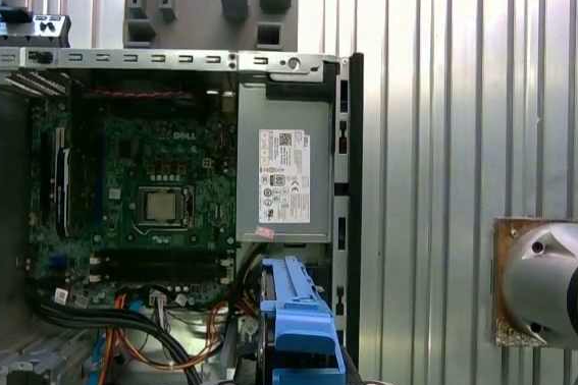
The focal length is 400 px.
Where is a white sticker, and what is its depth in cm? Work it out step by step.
Position in the image: (283, 161)
Edges: (284, 130), (284, 222)
Apparent span = 222 - 130 = 92 px
Physical span: about 7.6 cm
Depth = focal length * physical span / apparent span = 400 * 7.6 / 92 = 33.0 cm
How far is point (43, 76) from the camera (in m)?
0.372
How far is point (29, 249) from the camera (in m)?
0.462
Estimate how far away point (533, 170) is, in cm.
50.2
